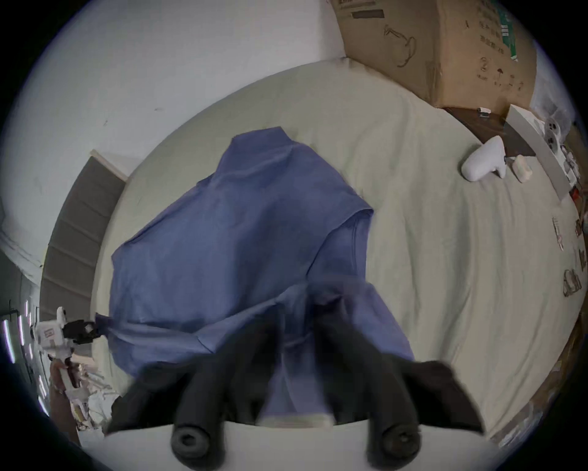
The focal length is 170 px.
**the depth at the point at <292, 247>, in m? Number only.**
0.179

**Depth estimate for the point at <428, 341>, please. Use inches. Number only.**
4.3

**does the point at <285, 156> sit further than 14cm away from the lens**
yes

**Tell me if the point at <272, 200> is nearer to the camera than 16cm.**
no

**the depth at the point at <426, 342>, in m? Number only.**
0.110

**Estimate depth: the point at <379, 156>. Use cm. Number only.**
20.4

